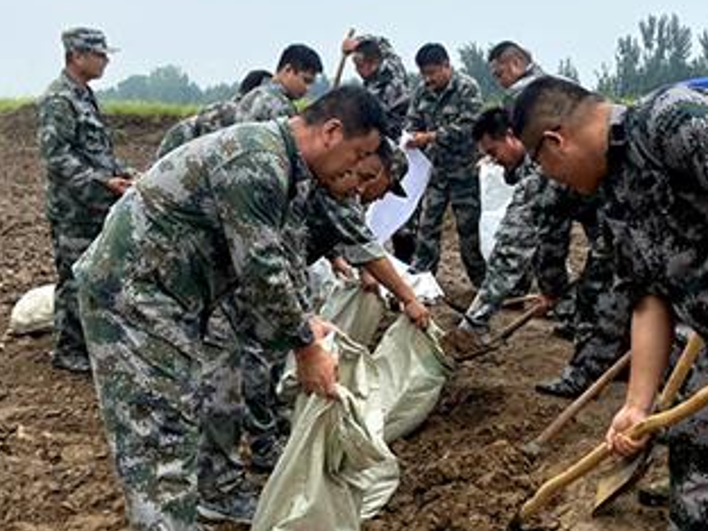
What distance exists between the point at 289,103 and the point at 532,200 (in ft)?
4.28

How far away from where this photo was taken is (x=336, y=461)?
349 centimetres

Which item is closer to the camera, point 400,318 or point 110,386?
point 110,386

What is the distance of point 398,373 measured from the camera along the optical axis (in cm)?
465

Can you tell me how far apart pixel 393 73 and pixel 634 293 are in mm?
5026

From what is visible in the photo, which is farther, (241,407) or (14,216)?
(14,216)

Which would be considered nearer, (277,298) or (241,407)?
(277,298)

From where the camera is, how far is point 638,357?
8.79 feet

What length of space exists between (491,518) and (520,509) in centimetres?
13

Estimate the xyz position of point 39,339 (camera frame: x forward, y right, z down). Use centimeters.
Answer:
(663, -180, 42)

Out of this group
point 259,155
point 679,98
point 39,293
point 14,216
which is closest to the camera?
point 679,98

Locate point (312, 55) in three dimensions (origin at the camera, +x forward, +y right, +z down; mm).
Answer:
(6117, -226, -1153)

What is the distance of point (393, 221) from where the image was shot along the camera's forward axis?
660cm

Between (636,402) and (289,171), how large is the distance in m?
1.11

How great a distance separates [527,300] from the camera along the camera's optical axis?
6.35 meters

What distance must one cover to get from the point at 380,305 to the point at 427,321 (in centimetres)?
48

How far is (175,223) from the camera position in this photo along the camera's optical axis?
3159mm

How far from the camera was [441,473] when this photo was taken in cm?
414

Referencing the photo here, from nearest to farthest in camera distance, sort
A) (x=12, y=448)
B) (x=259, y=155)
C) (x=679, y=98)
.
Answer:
(x=679, y=98) < (x=259, y=155) < (x=12, y=448)

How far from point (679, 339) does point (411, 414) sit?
1.36 m

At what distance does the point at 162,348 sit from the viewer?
10.6 ft

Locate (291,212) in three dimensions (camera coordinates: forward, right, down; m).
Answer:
(3.29, -0.18, -0.16)

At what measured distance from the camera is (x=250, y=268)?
2.99 meters
